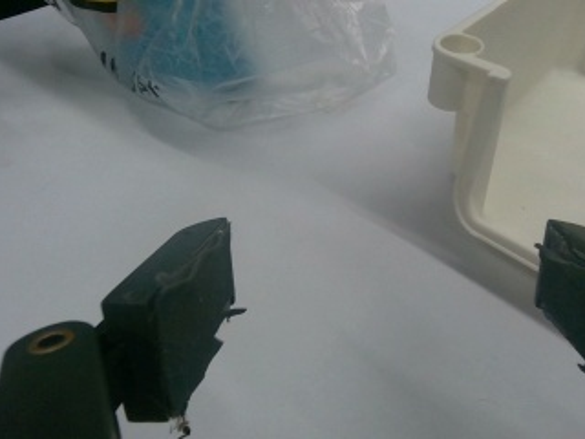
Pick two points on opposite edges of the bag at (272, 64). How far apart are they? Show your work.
Actual size ≈ 20.8 cm
Edges: (101, 64), (395, 64)
Size in the image = 395 − 101 = 294 px
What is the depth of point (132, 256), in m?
0.189
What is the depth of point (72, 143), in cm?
24.5
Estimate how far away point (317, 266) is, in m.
0.184
